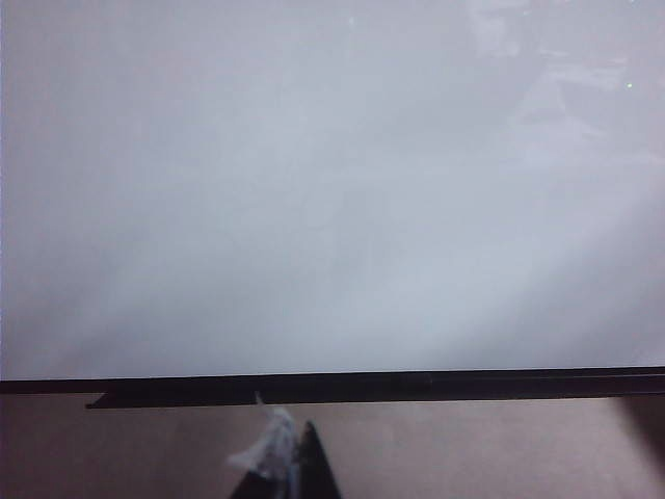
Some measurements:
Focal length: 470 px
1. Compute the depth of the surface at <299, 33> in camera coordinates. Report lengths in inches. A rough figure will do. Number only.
14
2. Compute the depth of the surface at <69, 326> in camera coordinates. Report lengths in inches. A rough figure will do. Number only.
18
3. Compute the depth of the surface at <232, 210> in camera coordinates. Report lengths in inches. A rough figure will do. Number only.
16
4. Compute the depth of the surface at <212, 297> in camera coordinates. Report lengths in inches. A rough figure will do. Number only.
18
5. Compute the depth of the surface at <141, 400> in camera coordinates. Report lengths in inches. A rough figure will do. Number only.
18
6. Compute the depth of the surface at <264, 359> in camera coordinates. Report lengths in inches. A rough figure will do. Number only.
19
